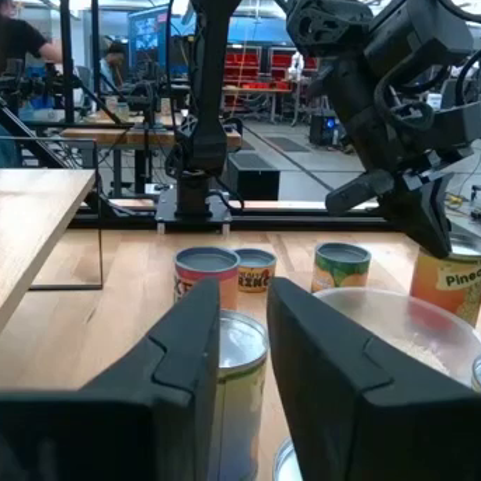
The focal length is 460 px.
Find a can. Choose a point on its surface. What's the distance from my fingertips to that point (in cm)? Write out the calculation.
Where the fingertips would meet: pixel (248, 307), depth ~ 10.9 cm
Can: pixel (340, 257), depth ~ 52.5 cm
Ahead = object depth - fingertip depth = 52.5 - 10.9 = 41.6 cm
Right of the fingertips ~ 14.6 cm
Down from the fingertips ~ 1.3 cm
Total distance = sqrt(ahead**2 + right**2 + down**2) = sqrt(41.6**2 + 14.6**2 + 1.3**2) = 44.1 cm
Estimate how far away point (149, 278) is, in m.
0.595
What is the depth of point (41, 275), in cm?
58.9
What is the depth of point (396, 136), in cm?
42.3
